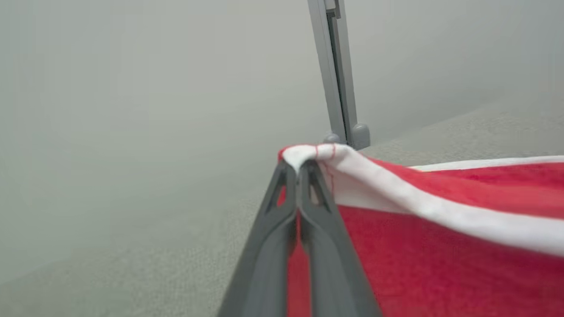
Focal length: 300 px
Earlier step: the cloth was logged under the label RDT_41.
### Who's closer to the camera, pixel (4, 86) or pixel (562, 41)?
Pixel (4, 86)

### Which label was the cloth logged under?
RDT_41

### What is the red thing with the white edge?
It is a piece of cloth with a white border.

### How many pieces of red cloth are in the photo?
Just one.

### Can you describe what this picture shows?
A dark gripper is pinching the white edge of a red cloth above a speckled grey surface, with a grey metal post standing behind it.

### From where this photo was taken, how far away is pixel (267, 92)?
Around 0.580 m

